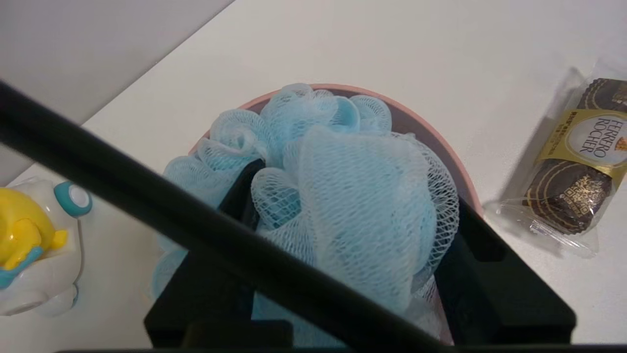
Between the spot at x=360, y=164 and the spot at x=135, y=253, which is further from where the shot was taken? The spot at x=135, y=253.
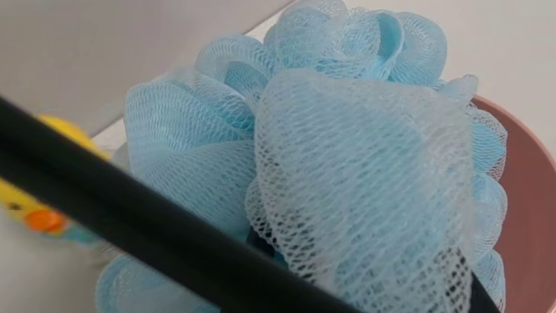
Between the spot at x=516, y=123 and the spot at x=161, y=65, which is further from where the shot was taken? The spot at x=161, y=65.
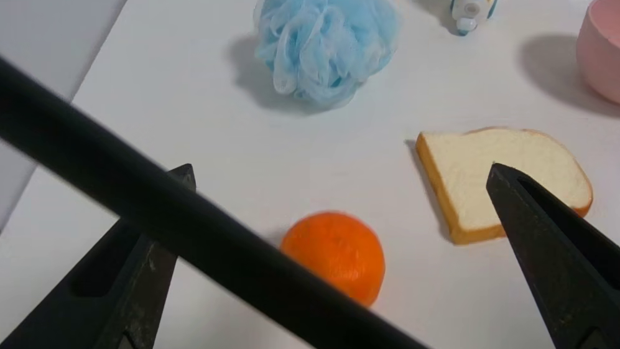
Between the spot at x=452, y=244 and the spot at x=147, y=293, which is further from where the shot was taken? The spot at x=452, y=244.
